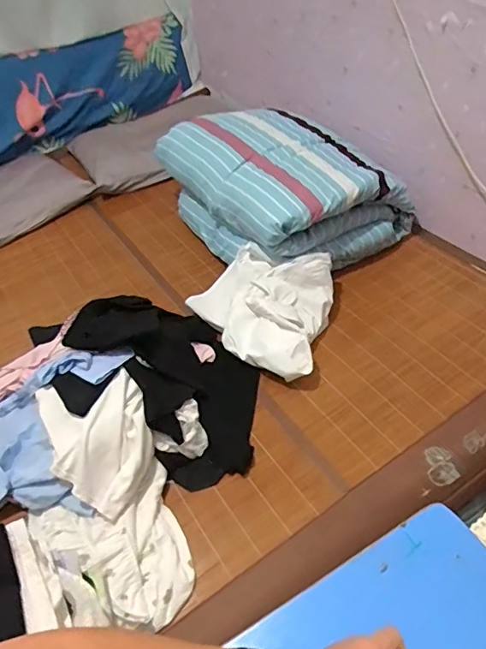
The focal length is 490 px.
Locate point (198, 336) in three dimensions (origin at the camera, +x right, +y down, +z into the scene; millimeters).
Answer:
(-116, 32, 1257)

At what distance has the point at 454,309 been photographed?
1.272 m

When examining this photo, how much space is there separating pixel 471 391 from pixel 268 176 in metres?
0.718

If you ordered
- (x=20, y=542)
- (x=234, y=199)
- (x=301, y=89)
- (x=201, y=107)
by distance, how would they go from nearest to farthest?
(x=20, y=542) < (x=234, y=199) < (x=301, y=89) < (x=201, y=107)

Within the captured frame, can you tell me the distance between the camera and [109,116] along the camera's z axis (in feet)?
6.957

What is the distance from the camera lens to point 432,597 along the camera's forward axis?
1.672ft

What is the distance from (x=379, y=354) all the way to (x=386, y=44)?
2.863 feet

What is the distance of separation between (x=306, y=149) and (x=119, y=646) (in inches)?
49.36

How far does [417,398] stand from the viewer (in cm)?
108.2

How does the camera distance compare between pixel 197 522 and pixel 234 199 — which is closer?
pixel 197 522

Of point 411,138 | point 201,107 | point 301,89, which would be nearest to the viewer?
point 411,138

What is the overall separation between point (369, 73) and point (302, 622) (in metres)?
1.502

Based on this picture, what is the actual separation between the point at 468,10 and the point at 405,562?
1208 mm

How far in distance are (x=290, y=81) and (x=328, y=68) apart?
0.192m

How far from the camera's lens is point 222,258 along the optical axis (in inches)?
57.21

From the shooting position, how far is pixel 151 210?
1759mm

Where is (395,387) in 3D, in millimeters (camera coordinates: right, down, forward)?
(351, 144, 1115)

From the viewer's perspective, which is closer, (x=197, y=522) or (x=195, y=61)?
(x=197, y=522)

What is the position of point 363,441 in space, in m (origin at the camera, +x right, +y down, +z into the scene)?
(0.254, 0.247, 1.027)

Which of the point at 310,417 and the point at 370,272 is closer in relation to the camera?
the point at 310,417

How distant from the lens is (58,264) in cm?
155.9

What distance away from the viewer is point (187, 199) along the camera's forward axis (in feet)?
5.312

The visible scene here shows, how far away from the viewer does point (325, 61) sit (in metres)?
1.586
